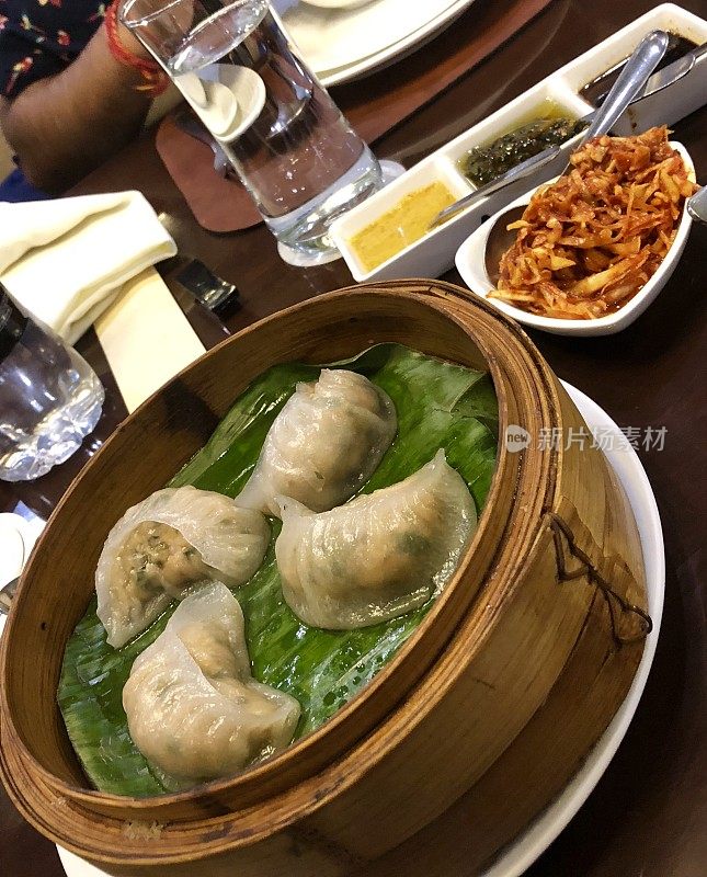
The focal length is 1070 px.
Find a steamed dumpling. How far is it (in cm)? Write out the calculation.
Location: (204, 694)
Edge pixels: (191, 595), (215, 777)
Size in pixels = sqrt((215 - 191)**2 + (777 - 595)**2) = 184 px
Physical size ~ 5.4 cm
Distance = focal length * physical size / size in pixels = 1070 * 5.4 / 184 = 31.4 cm
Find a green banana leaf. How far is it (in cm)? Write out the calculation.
Location: (262, 604)
Edge pixels: (88, 775), (463, 371)
Size in pixels = sqrt((463 - 88)**2 + (775 - 371)**2) = 551 px
Physical size ~ 17.4 cm
Distance = focal length * physical size / size in pixels = 1070 * 17.4 / 551 = 33.8 cm
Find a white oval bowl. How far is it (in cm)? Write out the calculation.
Location: (554, 323)
Edge pixels: (466, 284), (676, 264)
Size in pixels = sqrt((676 - 466)**2 + (284 - 264)**2) = 211 px
Physical size ~ 7.1 cm
Distance = focal length * physical size / size in pixels = 1070 * 7.1 / 211 = 36.0 cm
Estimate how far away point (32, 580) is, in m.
0.351
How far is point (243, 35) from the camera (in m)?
0.426
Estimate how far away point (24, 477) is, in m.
0.467
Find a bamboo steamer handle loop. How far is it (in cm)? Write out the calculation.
Location: (597, 581)
Edge pixels: (547, 512), (643, 639)
Size in pixels = sqrt((643 - 547)**2 + (639 - 512)**2) = 159 px
Physical size ~ 4.2 cm
Distance = focal length * physical size / size in pixels = 1070 * 4.2 / 159 = 28.3 cm
